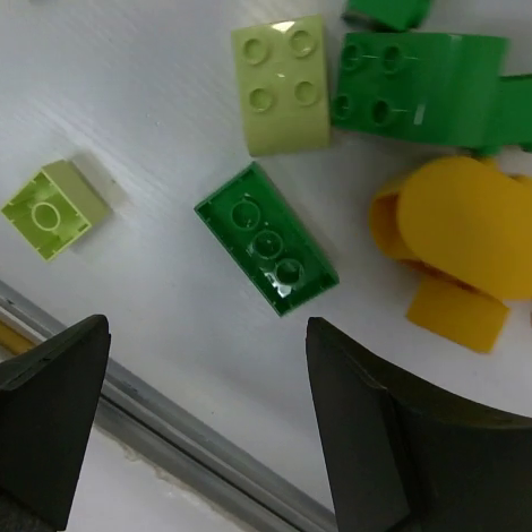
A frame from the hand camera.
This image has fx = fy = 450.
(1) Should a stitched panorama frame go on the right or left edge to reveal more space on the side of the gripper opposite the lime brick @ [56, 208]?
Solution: right
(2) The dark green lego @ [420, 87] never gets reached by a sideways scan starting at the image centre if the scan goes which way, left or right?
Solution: left
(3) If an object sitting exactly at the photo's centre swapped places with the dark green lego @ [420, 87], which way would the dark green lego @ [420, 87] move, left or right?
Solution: left
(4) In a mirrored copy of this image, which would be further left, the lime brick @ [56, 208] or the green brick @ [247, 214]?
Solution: the green brick
